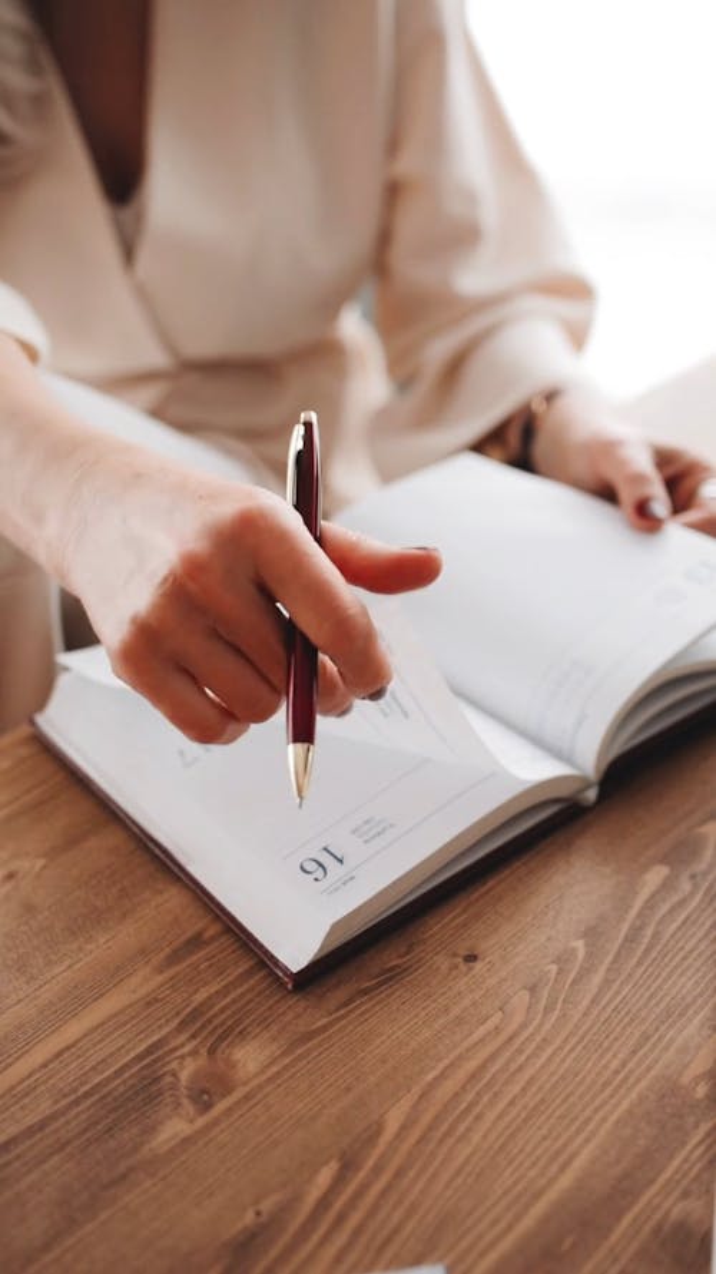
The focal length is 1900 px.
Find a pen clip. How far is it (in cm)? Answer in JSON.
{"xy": [294, 462], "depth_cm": 66.2}
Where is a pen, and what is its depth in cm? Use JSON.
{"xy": [295, 638], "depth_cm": 63.5}
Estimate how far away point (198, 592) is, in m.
0.631
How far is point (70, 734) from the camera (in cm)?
77.1
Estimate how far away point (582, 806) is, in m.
0.727
